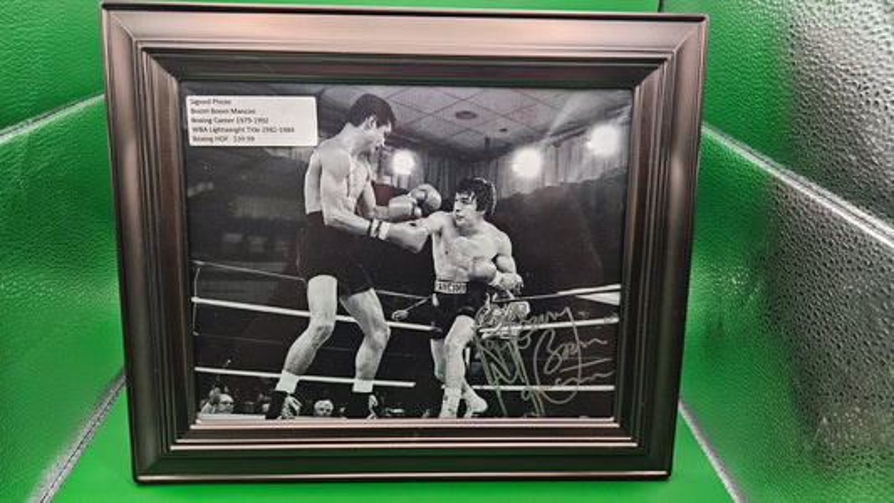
Along the camera's viewing axis, the black and white photograph seen at <405, 248> is 21.9 inches out.
The depth of the surface at <304, 20> is 20.6 inches.
Seen from the camera, the surface at <339, 51> lies at a depth of 20.6 inches.
The vector from the black and white photograph seen at <405, 248> to the surface at <193, 94> has a length of 5.6 inches.
The distance of the surface at <487, 140> from the surface at <339, 51> is about 3.7 inches.
